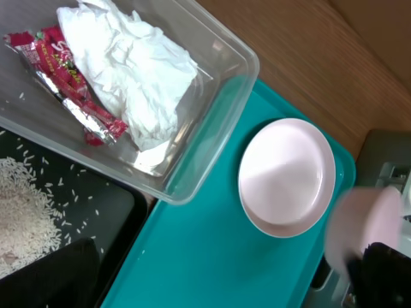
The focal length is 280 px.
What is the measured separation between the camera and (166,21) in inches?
12.92

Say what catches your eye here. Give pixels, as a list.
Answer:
- clear tub (229, 85)

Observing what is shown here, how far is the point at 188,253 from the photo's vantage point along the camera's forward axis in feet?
1.29

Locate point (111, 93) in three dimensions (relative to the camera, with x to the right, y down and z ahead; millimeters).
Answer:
(-102, -66, 316)

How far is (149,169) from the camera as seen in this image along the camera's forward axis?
36.7 centimetres

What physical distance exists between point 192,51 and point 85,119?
0.499 feet

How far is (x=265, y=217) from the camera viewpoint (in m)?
0.43

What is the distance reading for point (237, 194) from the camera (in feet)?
1.36

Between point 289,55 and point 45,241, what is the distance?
0.42 meters

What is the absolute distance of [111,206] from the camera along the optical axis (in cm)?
35.5

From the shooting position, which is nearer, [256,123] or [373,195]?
[373,195]

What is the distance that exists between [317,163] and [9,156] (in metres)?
0.42

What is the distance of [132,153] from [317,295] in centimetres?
38.2

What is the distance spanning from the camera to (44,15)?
0.32 m

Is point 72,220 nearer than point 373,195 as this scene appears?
No

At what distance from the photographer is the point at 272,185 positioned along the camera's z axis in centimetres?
43.2

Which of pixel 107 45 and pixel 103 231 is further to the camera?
pixel 103 231

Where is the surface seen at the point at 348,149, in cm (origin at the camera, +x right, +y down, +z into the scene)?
(26.8, -0.9, 49.5)
